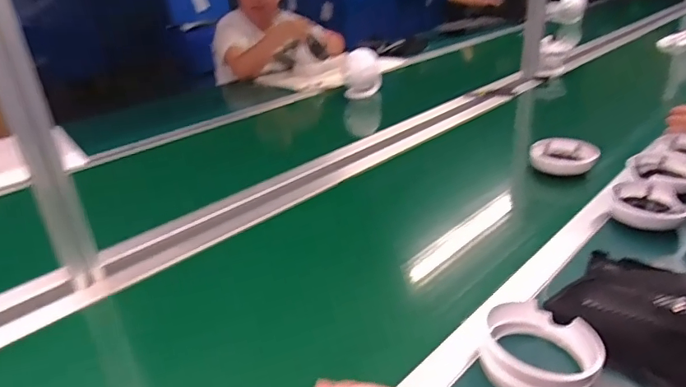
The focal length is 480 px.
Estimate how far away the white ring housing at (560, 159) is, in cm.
93.9
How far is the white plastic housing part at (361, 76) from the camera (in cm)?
152.3
